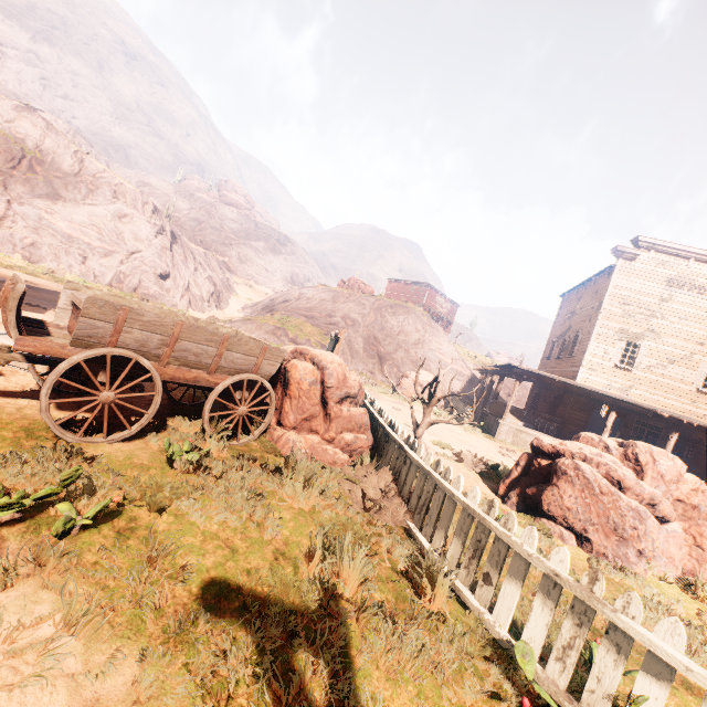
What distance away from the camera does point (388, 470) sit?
533 centimetres

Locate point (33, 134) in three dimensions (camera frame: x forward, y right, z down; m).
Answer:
(30.23, -27.35, -18.75)

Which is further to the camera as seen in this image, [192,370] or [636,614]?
[192,370]

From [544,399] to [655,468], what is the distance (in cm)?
1894

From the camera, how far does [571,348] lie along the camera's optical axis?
2216 centimetres

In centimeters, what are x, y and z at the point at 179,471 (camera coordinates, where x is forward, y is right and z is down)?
(402, -198, 134)

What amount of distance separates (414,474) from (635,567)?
4.08m

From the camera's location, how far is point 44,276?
2147 centimetres

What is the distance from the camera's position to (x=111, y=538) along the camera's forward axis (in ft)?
8.98

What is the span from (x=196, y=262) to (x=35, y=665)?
42.1 meters

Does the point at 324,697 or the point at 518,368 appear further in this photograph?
the point at 518,368

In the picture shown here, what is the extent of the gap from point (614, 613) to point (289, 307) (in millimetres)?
34965

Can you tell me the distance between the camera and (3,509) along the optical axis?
2.40 metres

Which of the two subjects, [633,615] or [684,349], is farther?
[684,349]

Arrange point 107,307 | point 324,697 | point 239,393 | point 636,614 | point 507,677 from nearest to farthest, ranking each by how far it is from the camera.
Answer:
point 324,697 < point 636,614 < point 507,677 < point 107,307 < point 239,393

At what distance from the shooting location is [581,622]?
8.53 feet

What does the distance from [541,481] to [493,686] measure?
5.18m

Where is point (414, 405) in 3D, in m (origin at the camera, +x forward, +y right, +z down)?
(20.08, 3.48, 2.98)

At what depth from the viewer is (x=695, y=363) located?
1873cm

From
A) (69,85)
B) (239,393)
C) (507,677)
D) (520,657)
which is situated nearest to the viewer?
(520,657)

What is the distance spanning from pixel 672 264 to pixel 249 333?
87.8 feet

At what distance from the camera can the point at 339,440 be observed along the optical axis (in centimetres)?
600

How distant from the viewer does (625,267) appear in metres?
19.7
